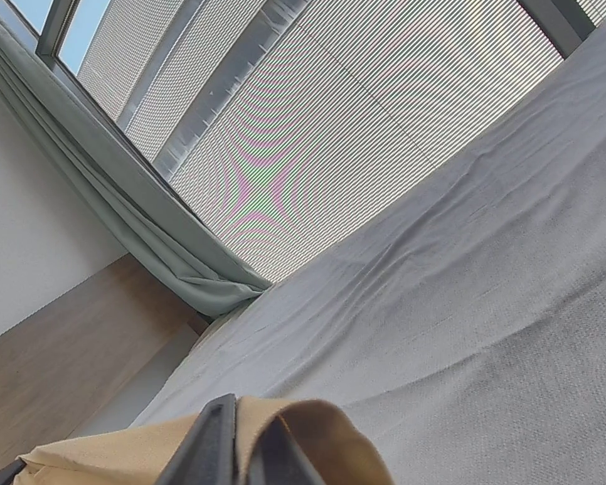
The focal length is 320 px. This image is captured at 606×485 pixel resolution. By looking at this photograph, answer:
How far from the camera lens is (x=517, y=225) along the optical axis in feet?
1.205

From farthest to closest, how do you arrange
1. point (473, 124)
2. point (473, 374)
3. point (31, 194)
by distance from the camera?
point (31, 194) > point (473, 124) > point (473, 374)

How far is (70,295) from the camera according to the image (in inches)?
38.24

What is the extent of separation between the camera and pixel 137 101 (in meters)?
1.150

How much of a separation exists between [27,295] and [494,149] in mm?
1416

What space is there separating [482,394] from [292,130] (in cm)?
95.2

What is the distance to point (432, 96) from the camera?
2.935 ft

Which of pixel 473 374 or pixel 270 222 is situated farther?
pixel 270 222

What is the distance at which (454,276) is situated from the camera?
393 millimetres

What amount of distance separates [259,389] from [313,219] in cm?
70.4

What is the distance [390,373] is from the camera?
0.330 m

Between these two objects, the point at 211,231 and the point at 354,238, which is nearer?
the point at 354,238

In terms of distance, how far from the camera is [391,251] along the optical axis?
0.616 metres

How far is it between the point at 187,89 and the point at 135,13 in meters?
0.422

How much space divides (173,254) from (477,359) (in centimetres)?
112.0

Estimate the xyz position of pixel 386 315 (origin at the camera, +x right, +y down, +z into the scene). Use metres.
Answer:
(0.115, 0.098, 0.442)

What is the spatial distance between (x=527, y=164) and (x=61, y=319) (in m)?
1.305

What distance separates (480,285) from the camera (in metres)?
0.339

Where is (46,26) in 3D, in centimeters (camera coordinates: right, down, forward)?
(-122.8, -108.9, 108.9)

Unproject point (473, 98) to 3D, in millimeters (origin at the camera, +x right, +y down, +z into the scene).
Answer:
(509, -404, 867)

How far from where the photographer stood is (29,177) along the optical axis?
1.106 m

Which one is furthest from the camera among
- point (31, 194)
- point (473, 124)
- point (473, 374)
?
point (31, 194)
